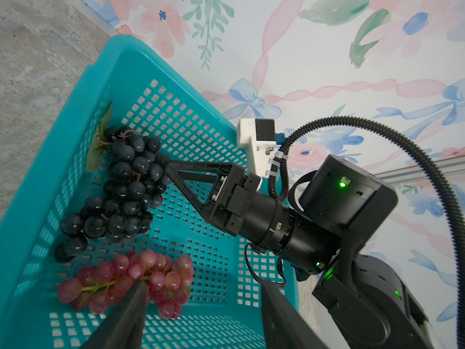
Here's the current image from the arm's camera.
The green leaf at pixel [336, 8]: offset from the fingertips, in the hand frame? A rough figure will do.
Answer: Right: 19 centimetres, up: 16 centimetres, forward: 29 centimetres
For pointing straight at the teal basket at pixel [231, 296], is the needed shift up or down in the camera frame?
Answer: Down
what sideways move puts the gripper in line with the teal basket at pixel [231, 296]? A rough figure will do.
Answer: Right: 5 centimetres
